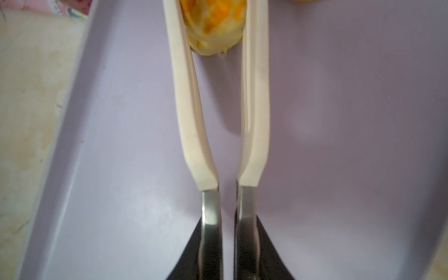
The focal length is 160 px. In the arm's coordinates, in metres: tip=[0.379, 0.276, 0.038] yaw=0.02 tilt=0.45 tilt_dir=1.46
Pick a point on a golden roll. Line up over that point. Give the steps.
Golden roll: pixel (213, 24)
Spot straight below the gripper: (225, 226)
Error right in the image ~ -0.007 m
Error up in the image ~ 0.104 m
Image right, in the arm's axes = (cos(yaw), sin(yaw)) = (cos(0.02), sin(0.02)) = (1.000, 0.020)
Image up, in the arm's axes = (-sin(yaw), cos(yaw)) = (-0.020, 1.000)
Move = error right * image right + error up * image up = -0.007 * (1.000, 0.020) + 0.104 * (-0.020, 1.000) = (-0.009, 0.104) m
Target = tip + move = (0.379, 0.276) + (-0.009, 0.104) = (0.370, 0.380) m
Length of the move = sqrt((-0.009)**2 + 0.104**2) = 0.104 m
Lined up before the move (within 0.02 m)? 0.104 >= 0.02, so no
